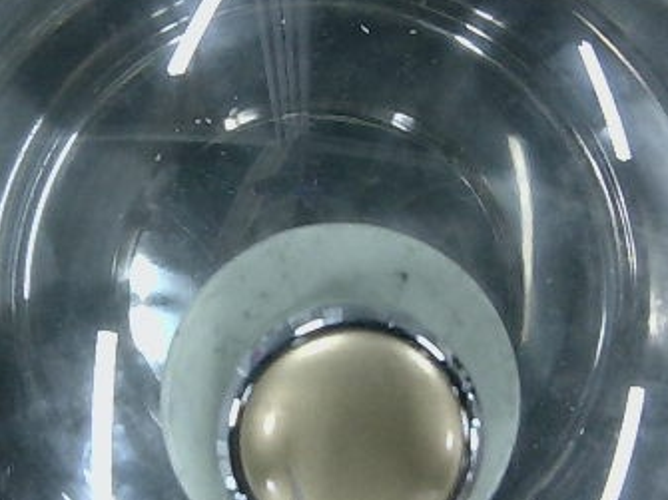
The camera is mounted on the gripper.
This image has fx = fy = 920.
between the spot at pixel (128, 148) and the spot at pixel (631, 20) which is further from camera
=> The spot at pixel (128, 148)
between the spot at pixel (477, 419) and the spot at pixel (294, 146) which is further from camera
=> The spot at pixel (294, 146)
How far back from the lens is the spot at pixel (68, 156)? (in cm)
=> 25.7 centimetres
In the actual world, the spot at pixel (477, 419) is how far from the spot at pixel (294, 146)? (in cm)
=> 15.0 centimetres
